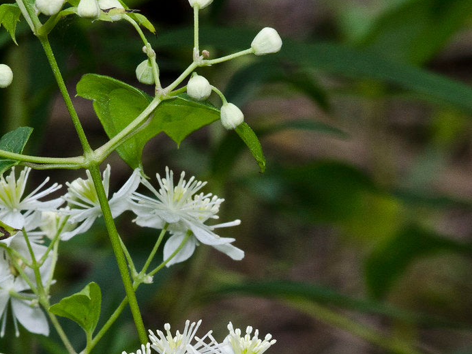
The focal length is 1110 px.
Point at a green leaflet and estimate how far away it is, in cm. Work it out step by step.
Pixel: (163, 117)
Endpoints: (76, 93), (260, 144)
Size in pixels = √((260 − 76)² + (144 − 93)²) = 191 px
Physical size ≈ 4.2 cm
Depth = focal length × physical size ÷ size in pixels = 1110 × 4.2 ÷ 191 = 24.4 cm
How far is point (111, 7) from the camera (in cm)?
23.8
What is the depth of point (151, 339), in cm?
24.6
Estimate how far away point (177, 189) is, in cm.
27.0
